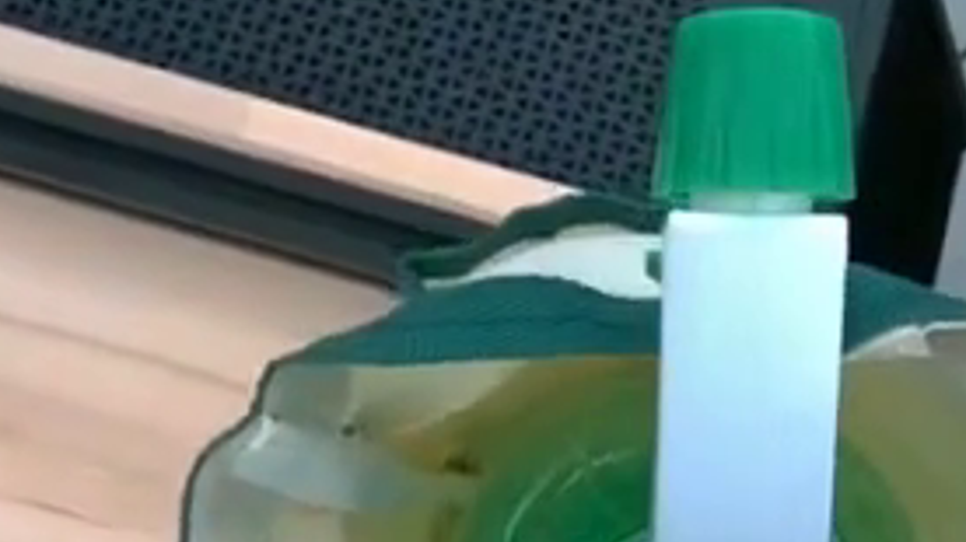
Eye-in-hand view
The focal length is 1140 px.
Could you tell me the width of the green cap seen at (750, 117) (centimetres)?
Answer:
Something like 1.5 cm.
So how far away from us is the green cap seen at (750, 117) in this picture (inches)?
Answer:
3.5 in, roughly.
